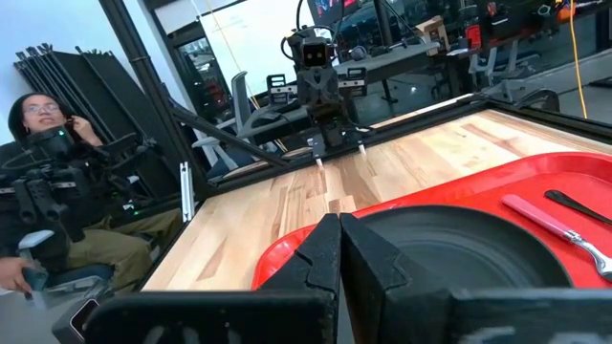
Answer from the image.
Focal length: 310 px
Say which is nearer to the lens: the point at (568, 14) or the point at (202, 241).
Answer: point at (202, 241)
The point at (146, 200) or the point at (279, 184), farther from camera?
Answer: point at (146, 200)
Tell which is farther away: the point at (117, 20) or the point at (297, 133).
Answer: point at (297, 133)
Judging from the image, how far is the point at (117, 20) from the point at (568, 14) in centimetres? Number only.
Answer: 268.6
how far away is the point at (334, 87) from the camera in this shot
[centimetres] Number only.
Answer: 58.5
